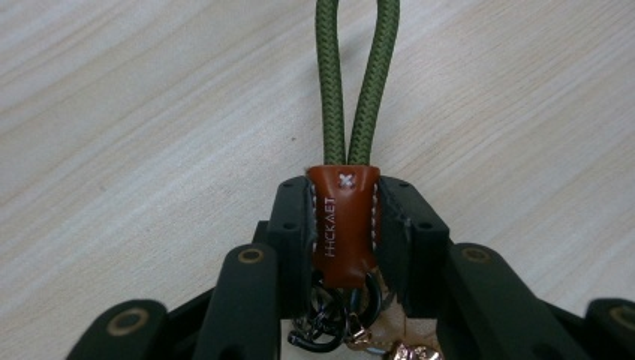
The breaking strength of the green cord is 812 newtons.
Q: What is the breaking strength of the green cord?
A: The green cord's breaking strength is 812 newtons.
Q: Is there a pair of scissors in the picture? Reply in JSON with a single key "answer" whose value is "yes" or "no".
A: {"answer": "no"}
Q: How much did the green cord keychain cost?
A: The photo doesn't show what it cost, so I can't tell.
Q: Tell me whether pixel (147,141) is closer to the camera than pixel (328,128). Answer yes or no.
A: no
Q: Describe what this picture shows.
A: A black robotic gripper is holding a keychain by its brown leather piece, with a green braided cord loop above it and metal rings below, over a pale wood-grain surface.
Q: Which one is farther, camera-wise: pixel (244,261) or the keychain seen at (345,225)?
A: the keychain seen at (345,225)
